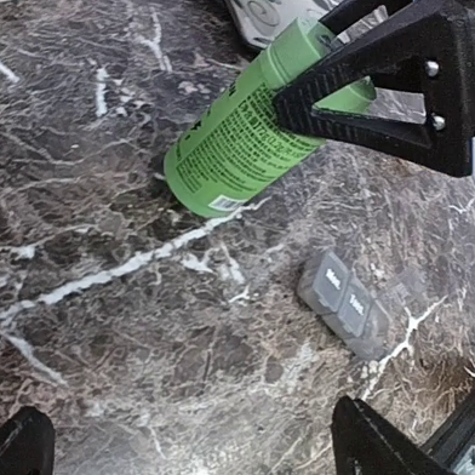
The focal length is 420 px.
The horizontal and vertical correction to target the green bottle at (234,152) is 1.9 centimetres to the right and 3.4 centimetres up.
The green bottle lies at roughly 18.7 centimetres from the camera.
